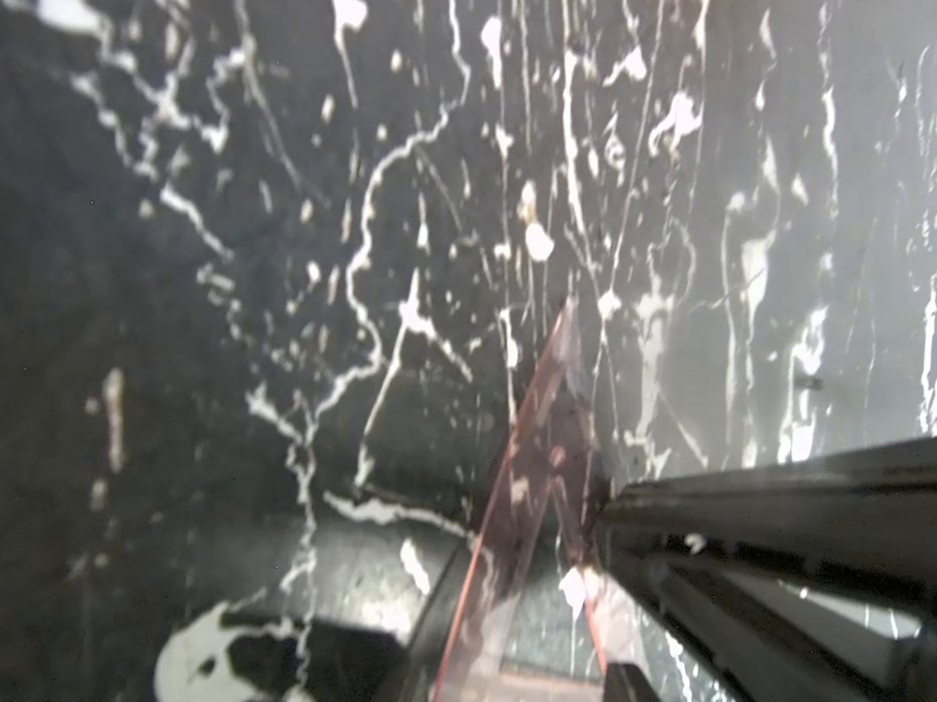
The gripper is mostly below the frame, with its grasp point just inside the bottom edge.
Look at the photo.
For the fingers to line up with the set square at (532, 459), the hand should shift 0.3 centimeters to the right.
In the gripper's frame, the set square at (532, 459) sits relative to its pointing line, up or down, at 2.8 centimeters up.
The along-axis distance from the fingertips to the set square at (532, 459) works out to 3.0 centimeters.
